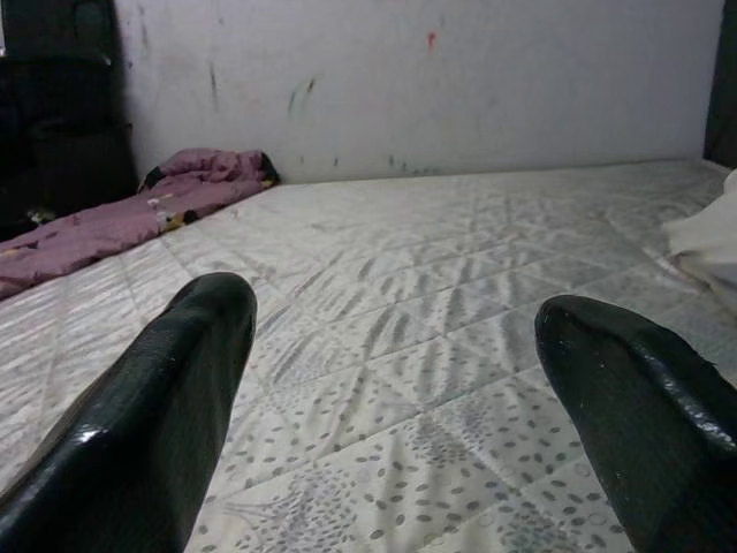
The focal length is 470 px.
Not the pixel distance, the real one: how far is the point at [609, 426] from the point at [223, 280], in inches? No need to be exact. About 3 inches.
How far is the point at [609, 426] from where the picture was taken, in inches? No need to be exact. About 3 inches.
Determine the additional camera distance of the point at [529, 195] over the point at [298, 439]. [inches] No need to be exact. About 27 inches.
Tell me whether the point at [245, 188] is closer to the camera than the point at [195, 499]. Nope.
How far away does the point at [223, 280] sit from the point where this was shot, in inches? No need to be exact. About 4 inches.
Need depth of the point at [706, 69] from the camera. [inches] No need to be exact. About 45 inches.
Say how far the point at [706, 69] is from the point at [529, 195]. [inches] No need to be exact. About 22 inches.
